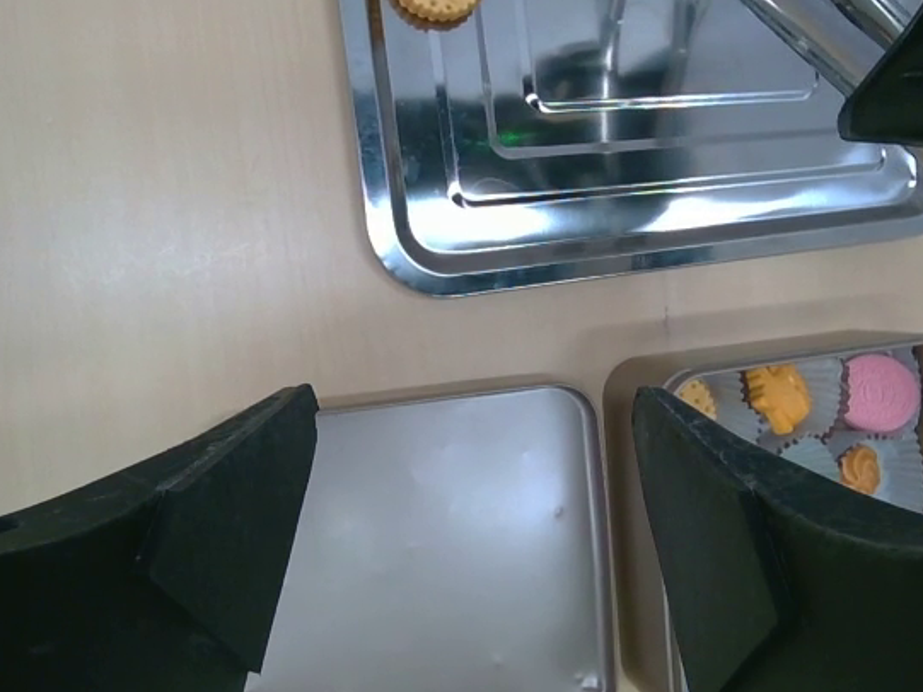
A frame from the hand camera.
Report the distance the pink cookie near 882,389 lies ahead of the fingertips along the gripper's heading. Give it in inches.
About 4.8 inches along the axis.

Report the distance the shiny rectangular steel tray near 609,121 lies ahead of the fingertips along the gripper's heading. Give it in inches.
About 8.4 inches along the axis.

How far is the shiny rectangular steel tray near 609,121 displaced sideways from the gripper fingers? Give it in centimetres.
6.3 centimetres right, more or less.

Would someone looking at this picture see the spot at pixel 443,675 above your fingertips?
No.

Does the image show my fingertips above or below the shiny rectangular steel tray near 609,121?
In the image, the fingertips are below the shiny rectangular steel tray near 609,121.

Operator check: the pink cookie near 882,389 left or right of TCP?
Right, no doubt.

